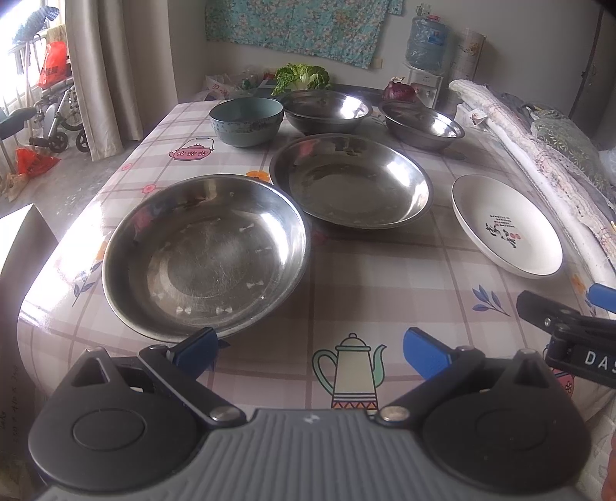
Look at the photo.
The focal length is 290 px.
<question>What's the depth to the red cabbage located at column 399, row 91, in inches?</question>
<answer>25.9 in.</answer>
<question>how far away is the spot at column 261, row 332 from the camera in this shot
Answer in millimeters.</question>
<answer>226 mm.</answer>
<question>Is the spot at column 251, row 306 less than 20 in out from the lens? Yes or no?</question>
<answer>Yes.</answer>
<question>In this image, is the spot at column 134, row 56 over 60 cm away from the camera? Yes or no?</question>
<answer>Yes.</answer>
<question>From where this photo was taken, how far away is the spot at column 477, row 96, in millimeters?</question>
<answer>649 mm.</answer>
